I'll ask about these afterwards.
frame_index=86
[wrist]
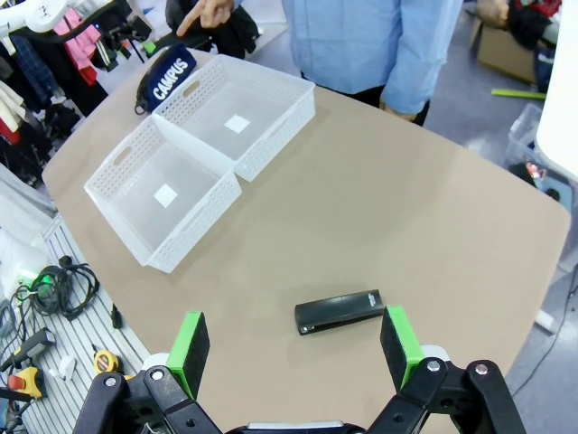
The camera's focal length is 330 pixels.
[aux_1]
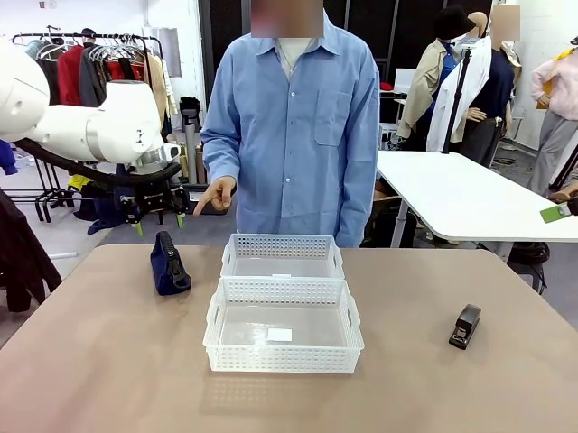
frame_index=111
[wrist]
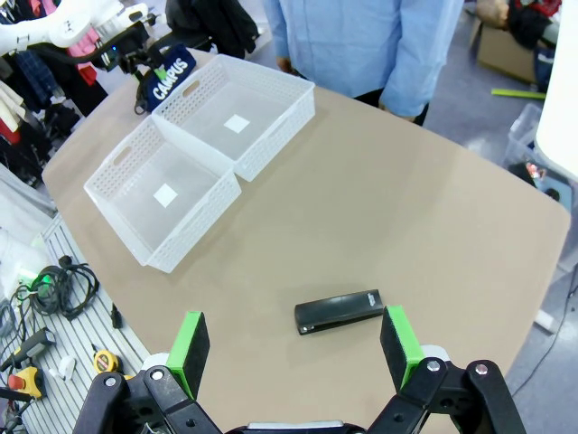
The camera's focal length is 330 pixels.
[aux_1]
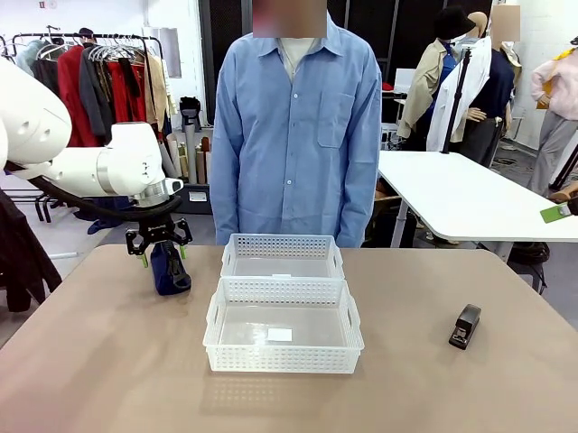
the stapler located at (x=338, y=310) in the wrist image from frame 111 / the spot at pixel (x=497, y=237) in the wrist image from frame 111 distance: 26.9 centimetres
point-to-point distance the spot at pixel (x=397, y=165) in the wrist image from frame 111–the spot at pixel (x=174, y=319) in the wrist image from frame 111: 44.6 centimetres
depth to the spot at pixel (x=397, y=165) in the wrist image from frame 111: 52.4 centimetres
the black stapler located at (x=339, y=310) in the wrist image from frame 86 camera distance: 40.3 centimetres
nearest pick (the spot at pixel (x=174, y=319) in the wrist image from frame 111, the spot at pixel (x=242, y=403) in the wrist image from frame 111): the spot at pixel (x=242, y=403) in the wrist image from frame 111
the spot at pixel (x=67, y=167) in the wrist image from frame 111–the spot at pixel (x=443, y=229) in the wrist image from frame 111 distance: 93.7 centimetres
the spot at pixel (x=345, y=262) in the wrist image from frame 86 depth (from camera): 47.2 centimetres
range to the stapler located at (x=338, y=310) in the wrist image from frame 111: 40.3 centimetres
